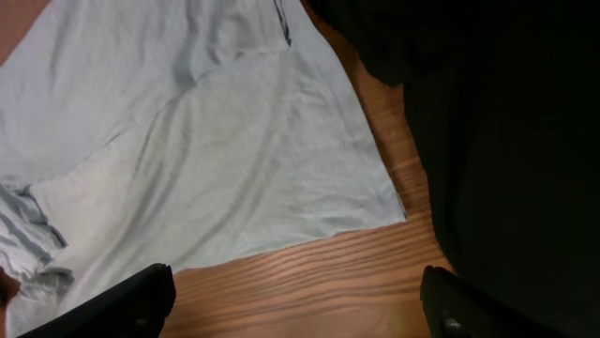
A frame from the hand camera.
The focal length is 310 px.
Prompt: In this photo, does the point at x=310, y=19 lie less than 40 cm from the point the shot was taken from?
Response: yes

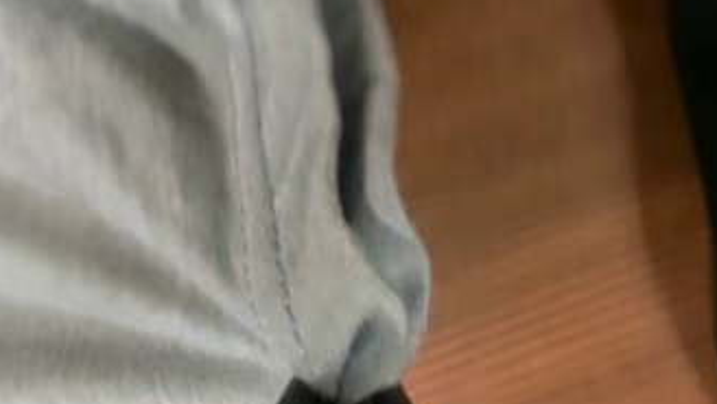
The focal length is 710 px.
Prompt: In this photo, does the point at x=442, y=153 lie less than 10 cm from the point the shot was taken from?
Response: no

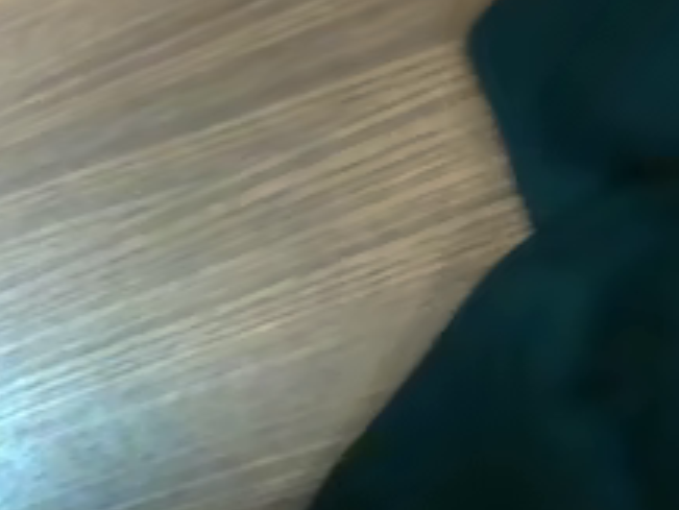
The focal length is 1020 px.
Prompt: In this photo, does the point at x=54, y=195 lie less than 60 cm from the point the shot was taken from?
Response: yes

